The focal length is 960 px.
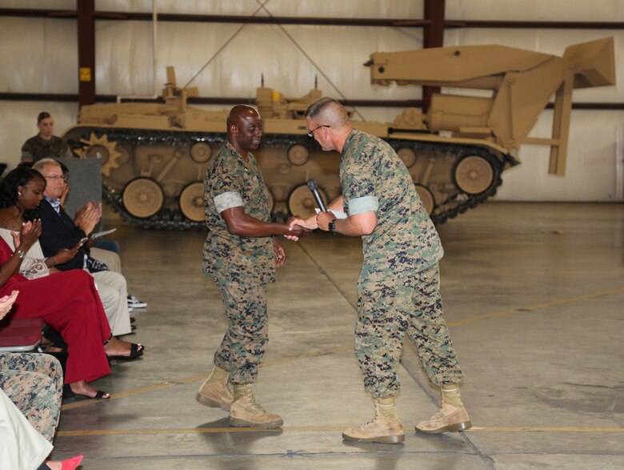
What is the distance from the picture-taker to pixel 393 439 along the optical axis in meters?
5.20

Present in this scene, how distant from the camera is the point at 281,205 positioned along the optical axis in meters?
17.3

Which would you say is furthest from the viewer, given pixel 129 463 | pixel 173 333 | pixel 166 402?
pixel 173 333

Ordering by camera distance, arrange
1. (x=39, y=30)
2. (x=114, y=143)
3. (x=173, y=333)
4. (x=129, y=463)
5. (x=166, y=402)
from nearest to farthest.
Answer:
1. (x=129, y=463)
2. (x=166, y=402)
3. (x=173, y=333)
4. (x=114, y=143)
5. (x=39, y=30)

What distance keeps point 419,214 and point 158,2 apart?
17123 mm

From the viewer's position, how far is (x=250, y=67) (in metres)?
21.5

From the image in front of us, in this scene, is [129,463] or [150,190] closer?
[129,463]

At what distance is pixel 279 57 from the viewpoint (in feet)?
70.4

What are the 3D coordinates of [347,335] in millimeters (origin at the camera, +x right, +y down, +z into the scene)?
(300, 842, 8070)

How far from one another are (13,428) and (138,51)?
61.2 ft

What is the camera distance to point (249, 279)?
5484mm

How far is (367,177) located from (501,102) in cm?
1260

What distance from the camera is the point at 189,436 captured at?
533 cm

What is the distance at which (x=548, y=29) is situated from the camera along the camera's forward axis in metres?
22.3

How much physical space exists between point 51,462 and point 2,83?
18.9 meters

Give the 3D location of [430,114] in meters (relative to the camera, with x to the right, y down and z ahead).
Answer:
(2.12, -2.16, 17.23)

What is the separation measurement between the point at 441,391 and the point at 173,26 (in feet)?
55.7

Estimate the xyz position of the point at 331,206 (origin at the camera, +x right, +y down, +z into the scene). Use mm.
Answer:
(114, -168, 5586)

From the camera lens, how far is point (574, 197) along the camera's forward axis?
23.3m

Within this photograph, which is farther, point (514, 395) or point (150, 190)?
point (150, 190)

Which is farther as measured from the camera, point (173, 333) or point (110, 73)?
point (110, 73)

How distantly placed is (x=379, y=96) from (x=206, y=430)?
56.9 feet

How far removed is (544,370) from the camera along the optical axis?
22.4 feet
